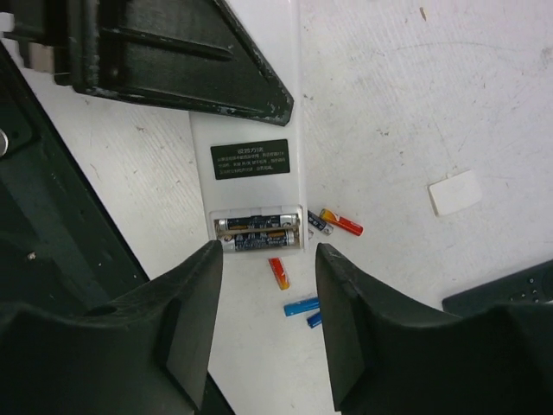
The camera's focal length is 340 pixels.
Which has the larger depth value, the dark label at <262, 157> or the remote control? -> the remote control
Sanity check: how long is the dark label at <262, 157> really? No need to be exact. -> about 4 centimeters
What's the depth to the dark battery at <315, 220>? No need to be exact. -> about 32 centimeters
